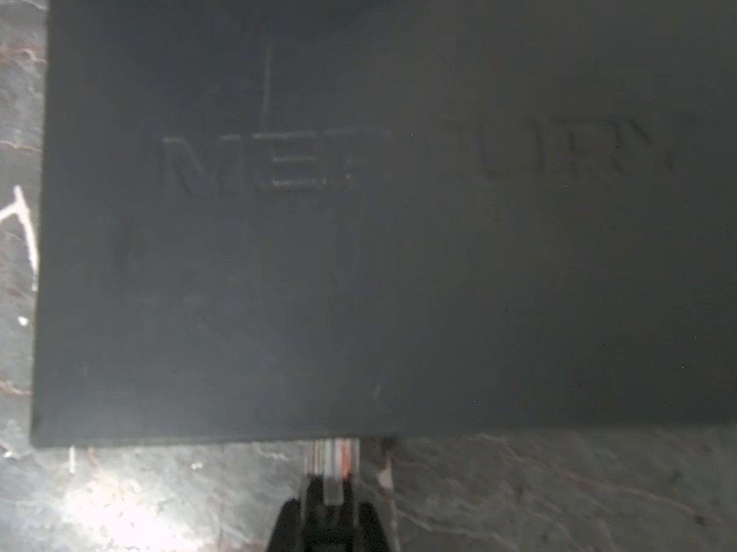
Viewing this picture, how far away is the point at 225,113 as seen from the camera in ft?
0.29

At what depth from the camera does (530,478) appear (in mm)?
102

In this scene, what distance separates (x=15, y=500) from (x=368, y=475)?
8.7cm

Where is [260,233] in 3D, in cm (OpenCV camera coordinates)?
(-2.3, -0.8, 8.6)

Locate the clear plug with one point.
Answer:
(332, 458)

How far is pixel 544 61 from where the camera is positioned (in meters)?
0.10

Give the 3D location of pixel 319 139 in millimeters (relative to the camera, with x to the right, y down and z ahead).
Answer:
(-11, -27, 89)

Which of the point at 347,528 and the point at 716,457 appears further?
the point at 716,457

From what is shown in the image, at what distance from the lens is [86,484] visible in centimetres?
9.5

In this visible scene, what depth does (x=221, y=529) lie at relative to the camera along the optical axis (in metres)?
0.10

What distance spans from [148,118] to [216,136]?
1.5 centimetres

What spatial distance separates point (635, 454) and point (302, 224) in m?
0.09

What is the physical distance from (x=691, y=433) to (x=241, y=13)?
0.14 metres

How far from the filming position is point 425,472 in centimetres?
10.0

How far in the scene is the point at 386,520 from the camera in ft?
0.32

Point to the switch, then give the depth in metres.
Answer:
(405,204), 0.090 metres

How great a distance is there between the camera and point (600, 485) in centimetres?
10.2
